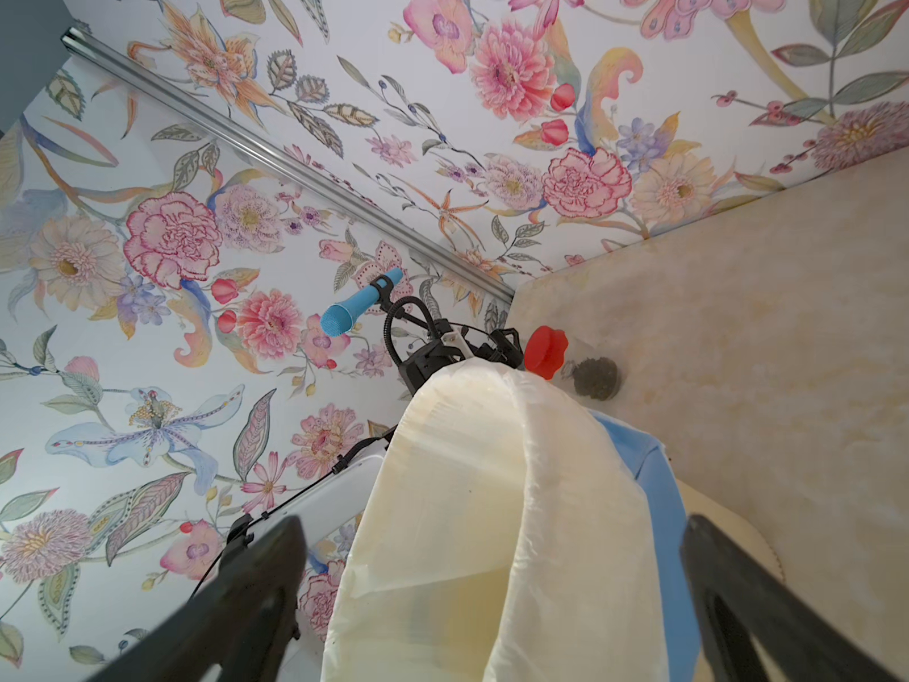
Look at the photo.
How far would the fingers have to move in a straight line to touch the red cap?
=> 434 mm
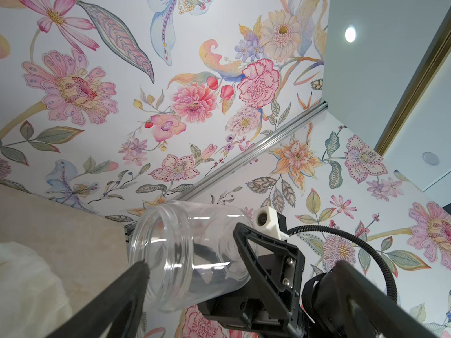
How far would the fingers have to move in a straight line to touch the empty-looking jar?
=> 67 mm
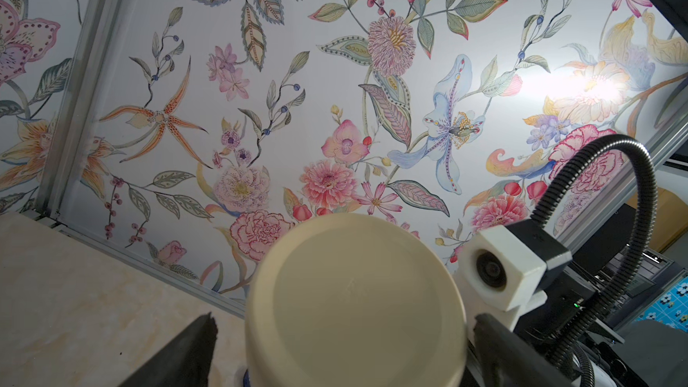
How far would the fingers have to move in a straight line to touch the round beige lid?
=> 10 mm
